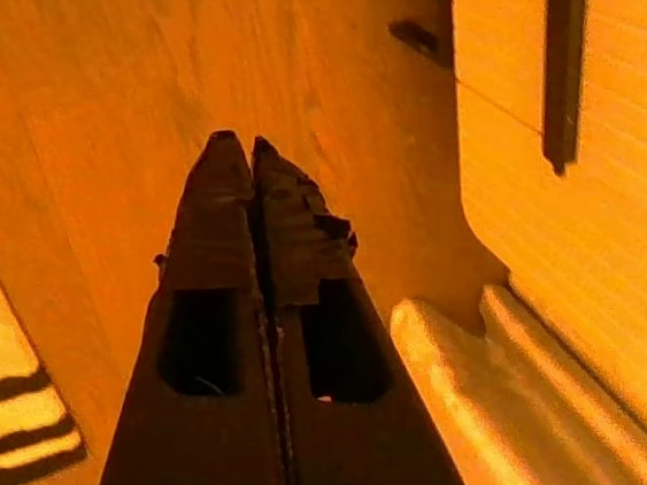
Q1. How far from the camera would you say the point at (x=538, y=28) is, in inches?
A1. 19.5 in

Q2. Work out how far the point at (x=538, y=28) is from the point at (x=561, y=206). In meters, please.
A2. 0.122 m

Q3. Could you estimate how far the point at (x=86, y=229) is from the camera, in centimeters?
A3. 69.8 cm

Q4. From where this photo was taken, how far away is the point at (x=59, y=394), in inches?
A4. 30.6 in

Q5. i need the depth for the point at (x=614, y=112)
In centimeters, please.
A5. 45.4 cm

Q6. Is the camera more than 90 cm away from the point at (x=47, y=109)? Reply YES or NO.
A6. NO

